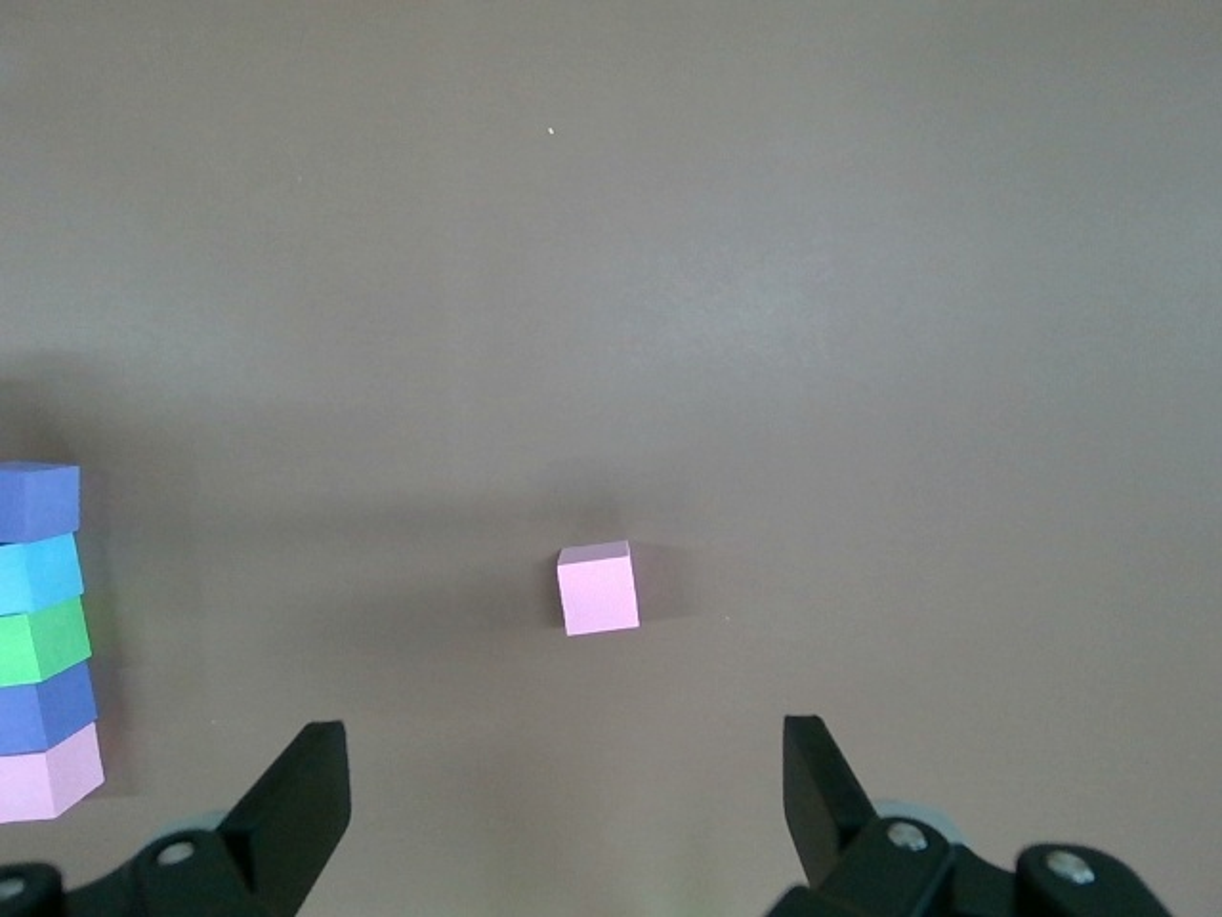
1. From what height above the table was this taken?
The lens's height over the table is 0.647 m.
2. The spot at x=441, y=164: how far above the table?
Relative to the table, the height of the spot at x=441, y=164 is 0.000 m.
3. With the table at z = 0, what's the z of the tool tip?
To bring its tips level with the table, the hand must descend 0.490 m.
